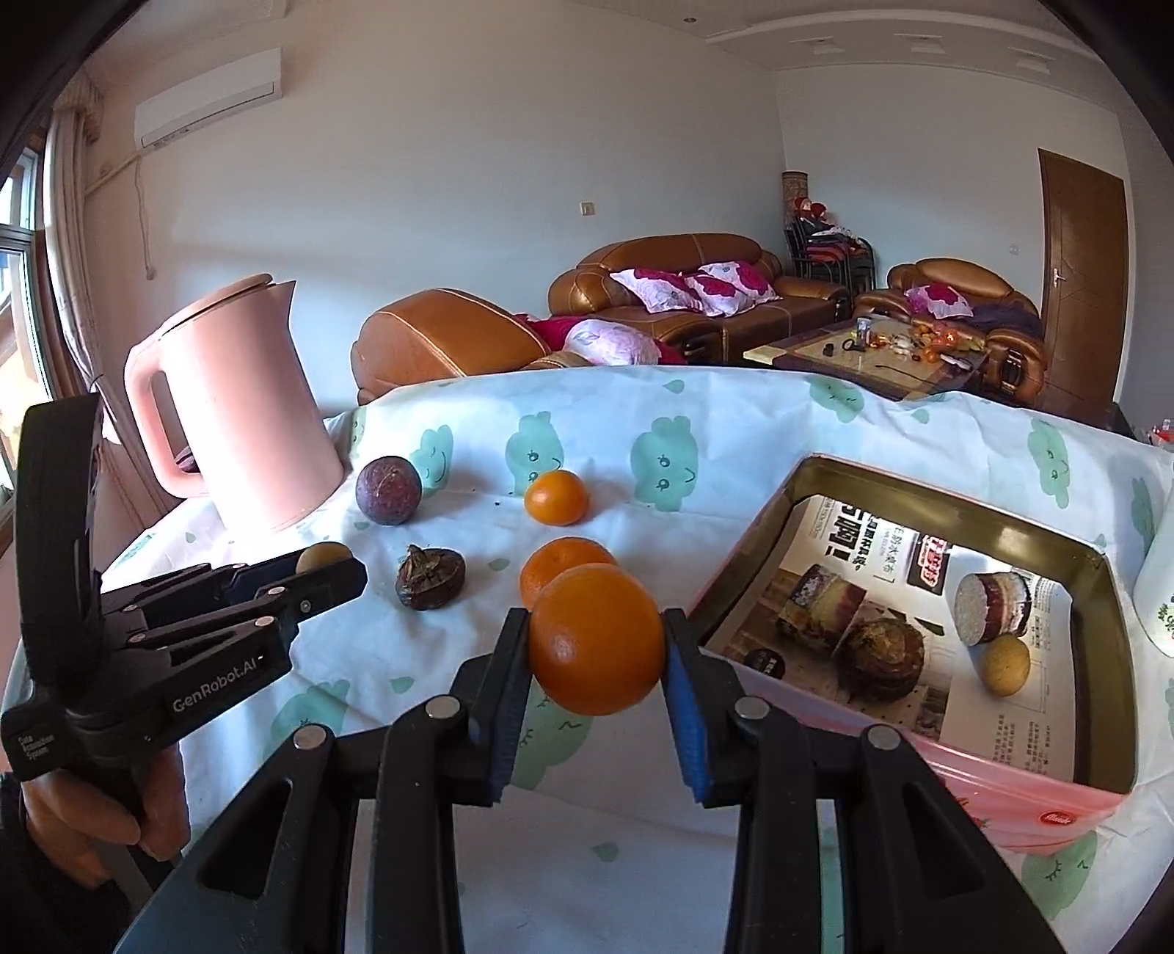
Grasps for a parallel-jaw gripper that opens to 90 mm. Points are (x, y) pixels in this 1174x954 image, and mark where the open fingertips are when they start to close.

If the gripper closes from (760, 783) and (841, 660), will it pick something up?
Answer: No

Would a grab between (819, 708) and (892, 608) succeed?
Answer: Yes

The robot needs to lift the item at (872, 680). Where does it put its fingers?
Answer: [[812, 684], [867, 612]]

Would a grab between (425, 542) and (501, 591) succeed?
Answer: No

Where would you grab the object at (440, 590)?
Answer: [[382, 613], [481, 551]]

